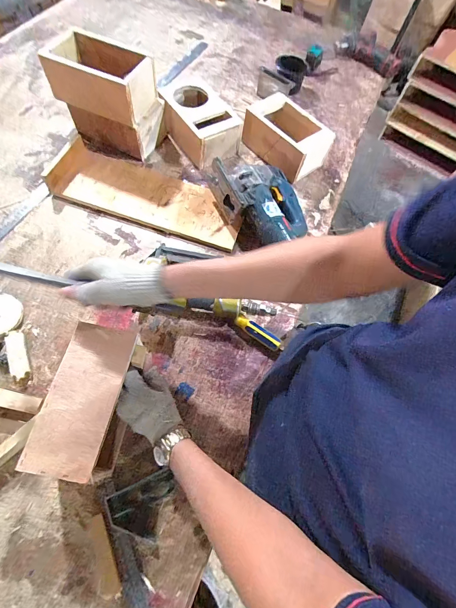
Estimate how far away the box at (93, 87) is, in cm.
68.3
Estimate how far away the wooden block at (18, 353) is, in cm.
51.5
